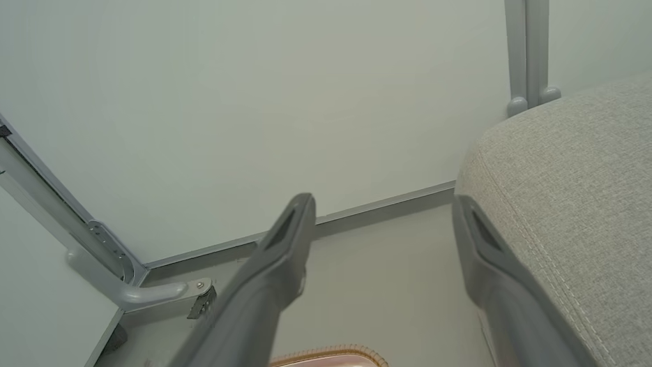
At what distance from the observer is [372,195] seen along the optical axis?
78.3cm

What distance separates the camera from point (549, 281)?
23.4 cm

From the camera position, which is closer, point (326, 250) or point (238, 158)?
point (238, 158)

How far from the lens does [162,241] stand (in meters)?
0.88

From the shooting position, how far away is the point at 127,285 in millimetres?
809

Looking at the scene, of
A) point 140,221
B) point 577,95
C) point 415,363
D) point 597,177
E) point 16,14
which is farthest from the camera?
point 140,221

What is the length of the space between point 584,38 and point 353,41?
0.43 meters

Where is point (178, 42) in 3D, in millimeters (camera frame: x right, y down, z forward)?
(-254, -245, 620)

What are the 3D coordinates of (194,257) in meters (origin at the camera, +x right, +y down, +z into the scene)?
(-0.341, 0.195, 0.951)

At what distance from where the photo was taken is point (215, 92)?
668mm

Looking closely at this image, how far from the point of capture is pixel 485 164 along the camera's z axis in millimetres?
364

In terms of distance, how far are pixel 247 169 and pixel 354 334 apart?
399 mm

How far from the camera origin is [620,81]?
0.36 m

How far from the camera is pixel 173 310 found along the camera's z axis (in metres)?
0.85

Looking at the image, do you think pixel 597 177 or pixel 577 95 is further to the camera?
pixel 577 95

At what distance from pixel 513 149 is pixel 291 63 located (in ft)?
1.41

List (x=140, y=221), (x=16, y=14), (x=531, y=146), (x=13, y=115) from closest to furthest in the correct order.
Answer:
(x=531, y=146) < (x=16, y=14) < (x=13, y=115) < (x=140, y=221)

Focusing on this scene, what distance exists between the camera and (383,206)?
836mm

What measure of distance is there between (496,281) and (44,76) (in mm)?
832

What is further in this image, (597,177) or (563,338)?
(597,177)

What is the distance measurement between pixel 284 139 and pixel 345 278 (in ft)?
1.05

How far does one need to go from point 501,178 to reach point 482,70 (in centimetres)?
37.2

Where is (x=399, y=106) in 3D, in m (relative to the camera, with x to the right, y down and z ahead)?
(0.146, -0.153, 0.662)
